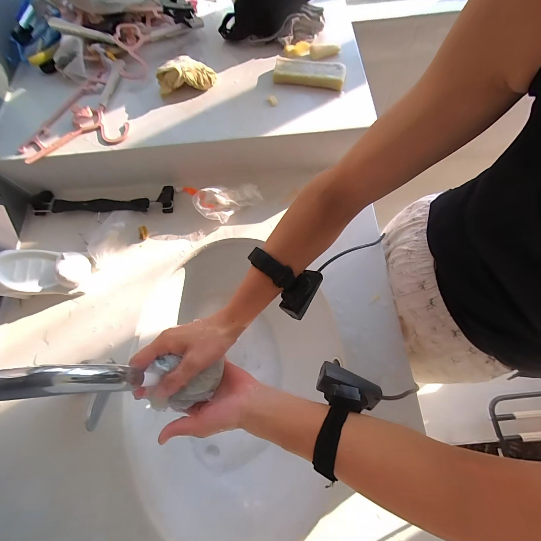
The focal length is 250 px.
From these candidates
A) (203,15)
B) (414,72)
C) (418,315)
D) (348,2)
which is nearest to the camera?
(418,315)

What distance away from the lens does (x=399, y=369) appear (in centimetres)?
40.3

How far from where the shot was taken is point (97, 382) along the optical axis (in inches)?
8.39

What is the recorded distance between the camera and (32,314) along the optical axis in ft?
1.502

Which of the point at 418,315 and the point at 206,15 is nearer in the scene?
the point at 418,315

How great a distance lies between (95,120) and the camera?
47.1 cm

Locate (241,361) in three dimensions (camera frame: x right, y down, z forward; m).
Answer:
(-0.059, 0.188, 0.525)

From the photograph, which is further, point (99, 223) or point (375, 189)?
point (99, 223)

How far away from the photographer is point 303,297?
343mm

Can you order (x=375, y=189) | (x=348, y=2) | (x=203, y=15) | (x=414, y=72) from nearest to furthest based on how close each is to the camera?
(x=375, y=189)
(x=203, y=15)
(x=348, y=2)
(x=414, y=72)

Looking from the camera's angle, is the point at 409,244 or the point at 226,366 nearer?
the point at 226,366

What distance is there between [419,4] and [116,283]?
1.273 meters

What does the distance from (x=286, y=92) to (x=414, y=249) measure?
0.357 metres

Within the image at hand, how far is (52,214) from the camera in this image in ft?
1.679

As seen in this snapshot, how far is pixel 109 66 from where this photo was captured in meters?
0.517

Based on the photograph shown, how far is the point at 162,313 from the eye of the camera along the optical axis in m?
0.471

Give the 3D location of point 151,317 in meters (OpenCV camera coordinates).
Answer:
(-0.216, 0.086, 0.462)

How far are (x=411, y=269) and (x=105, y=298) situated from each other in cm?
52.1

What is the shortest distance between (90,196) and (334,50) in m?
0.587

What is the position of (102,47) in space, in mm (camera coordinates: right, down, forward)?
(-333, -441, 503)

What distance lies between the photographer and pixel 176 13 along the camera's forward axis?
49.8cm

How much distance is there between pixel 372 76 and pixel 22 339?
4.796ft

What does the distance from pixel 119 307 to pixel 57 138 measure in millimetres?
332
